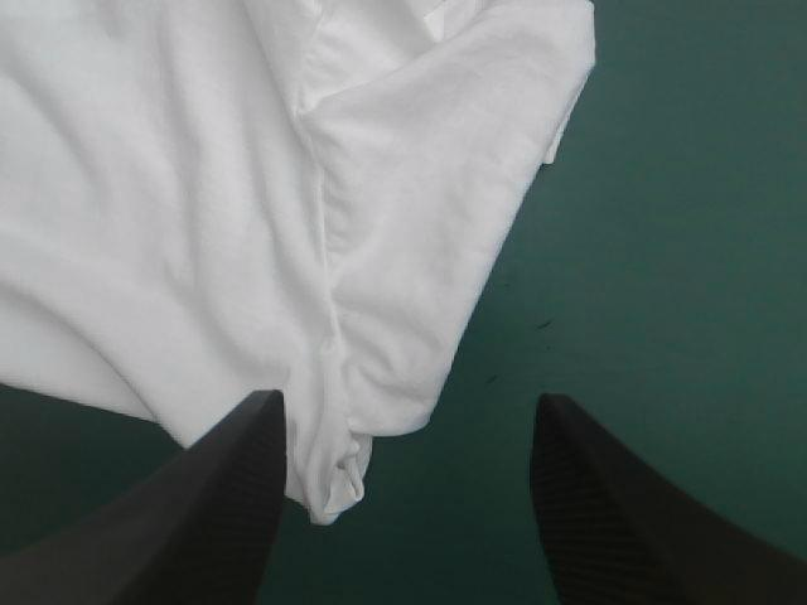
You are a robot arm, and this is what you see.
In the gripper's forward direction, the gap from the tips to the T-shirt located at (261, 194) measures 14.8 centimetres.
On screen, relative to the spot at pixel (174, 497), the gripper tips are higher.
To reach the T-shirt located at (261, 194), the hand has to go left.
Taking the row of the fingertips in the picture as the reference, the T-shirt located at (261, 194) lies above it.
